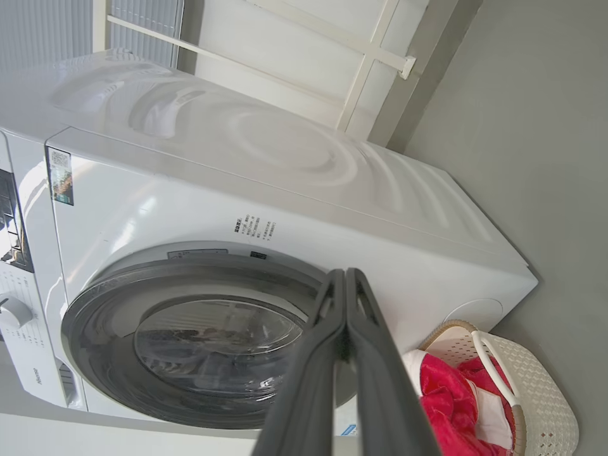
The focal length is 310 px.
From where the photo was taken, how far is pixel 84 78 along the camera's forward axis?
0.50 meters

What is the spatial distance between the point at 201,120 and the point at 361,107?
87.5 cm

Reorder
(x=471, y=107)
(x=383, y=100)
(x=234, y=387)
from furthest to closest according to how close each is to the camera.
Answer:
(x=383, y=100), (x=471, y=107), (x=234, y=387)

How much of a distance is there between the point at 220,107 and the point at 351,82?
2.431 ft

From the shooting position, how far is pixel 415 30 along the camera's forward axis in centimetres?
112.8

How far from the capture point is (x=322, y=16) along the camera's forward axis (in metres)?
1.08

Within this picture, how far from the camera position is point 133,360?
56.3 centimetres

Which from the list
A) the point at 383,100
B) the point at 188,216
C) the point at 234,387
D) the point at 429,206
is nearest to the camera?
the point at 188,216

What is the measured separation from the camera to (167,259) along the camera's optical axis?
397 millimetres

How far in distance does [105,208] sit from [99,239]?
0.05 meters

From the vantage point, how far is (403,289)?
46.6cm

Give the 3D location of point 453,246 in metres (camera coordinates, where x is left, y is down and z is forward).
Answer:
(-0.232, 0.028, 0.464)

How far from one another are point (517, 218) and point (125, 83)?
0.74 m

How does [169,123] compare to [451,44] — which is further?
[451,44]

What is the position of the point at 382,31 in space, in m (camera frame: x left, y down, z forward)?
(-0.274, -0.688, 1.051)

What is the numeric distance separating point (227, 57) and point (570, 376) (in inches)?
51.65

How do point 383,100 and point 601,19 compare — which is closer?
point 601,19

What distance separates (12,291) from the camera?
19.24 inches

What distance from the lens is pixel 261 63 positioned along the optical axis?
1169 millimetres

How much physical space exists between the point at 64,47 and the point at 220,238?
1180 mm

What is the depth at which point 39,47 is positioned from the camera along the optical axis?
43.67 inches

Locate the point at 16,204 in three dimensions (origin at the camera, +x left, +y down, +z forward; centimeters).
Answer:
(34.8, -2.8, 39.8)

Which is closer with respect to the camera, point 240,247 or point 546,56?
point 240,247
